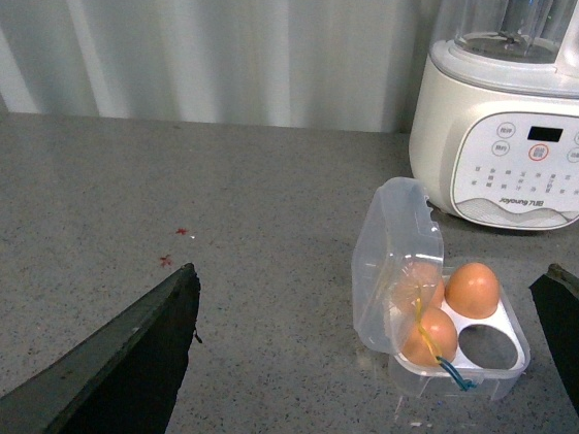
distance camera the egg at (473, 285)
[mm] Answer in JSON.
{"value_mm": 322}
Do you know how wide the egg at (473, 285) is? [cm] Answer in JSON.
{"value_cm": 4.1}
